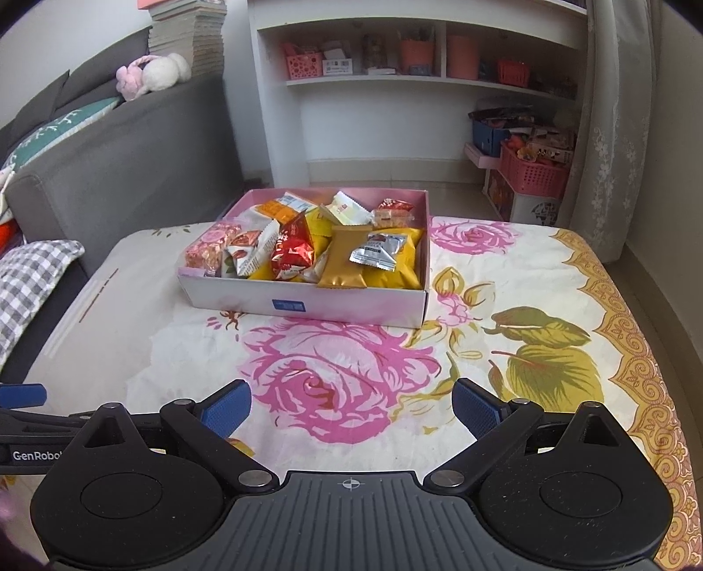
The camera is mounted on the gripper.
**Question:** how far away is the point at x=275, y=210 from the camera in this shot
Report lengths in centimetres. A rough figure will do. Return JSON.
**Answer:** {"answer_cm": 38}

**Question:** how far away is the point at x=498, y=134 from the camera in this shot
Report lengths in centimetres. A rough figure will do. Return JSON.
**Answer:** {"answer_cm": 87}

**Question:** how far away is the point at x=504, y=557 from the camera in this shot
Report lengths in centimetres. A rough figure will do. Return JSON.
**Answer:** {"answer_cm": 3}

